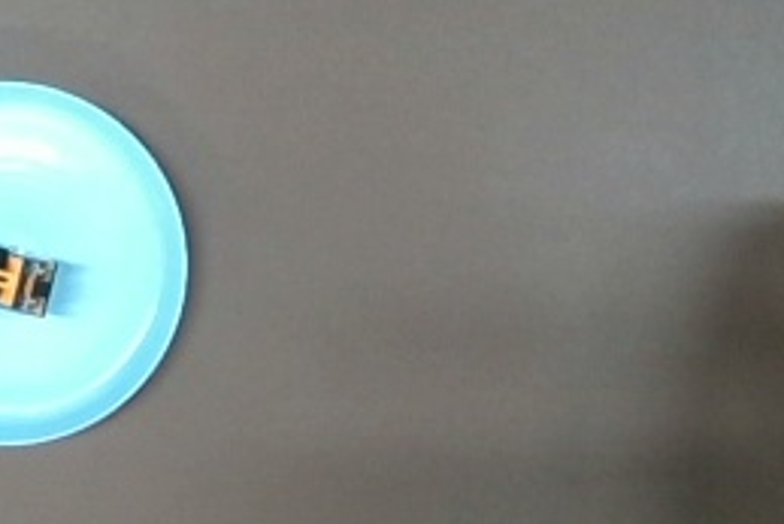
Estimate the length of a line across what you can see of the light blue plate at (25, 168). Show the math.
True size ≈ 18.5 cm
Opposite edges: (4, 83), (4, 443)
Size in pixels = 443 - 83 = 360 px
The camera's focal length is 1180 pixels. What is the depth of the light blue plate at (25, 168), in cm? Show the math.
Depth = focal length * true size / size in pixels = 1180 * 18.5 / 360 = 60.6 cm
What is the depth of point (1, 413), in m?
0.61
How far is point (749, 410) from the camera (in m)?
0.64
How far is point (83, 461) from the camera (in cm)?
62.6
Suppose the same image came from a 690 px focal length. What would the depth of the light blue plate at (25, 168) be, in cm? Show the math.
Depth = focal length * true size / size in pixels = 690 * 18.5 / 360 = 35.5 cm
